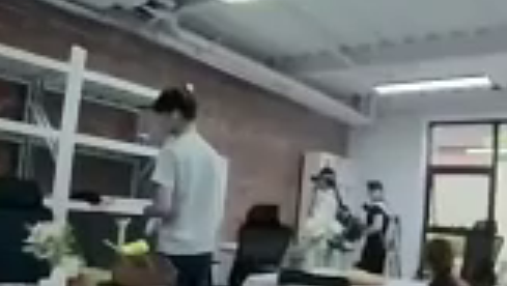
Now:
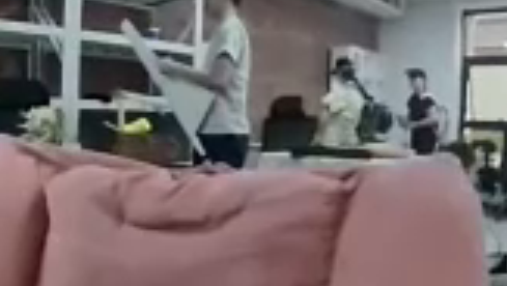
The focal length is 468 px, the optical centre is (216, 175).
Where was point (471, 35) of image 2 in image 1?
[435, 144]
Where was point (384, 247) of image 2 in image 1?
out of view
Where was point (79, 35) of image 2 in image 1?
[73, 138]
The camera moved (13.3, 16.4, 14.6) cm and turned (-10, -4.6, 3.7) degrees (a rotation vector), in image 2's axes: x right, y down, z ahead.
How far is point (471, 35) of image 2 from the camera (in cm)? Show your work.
In image 1: (435, 144)
Lens distortion: too large to triangulate
Depth by eye ~ 480.7 cm
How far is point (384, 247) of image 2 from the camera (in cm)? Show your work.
In image 1: out of view, so can't triangulate
Depth by eye ~ 44.4 cm
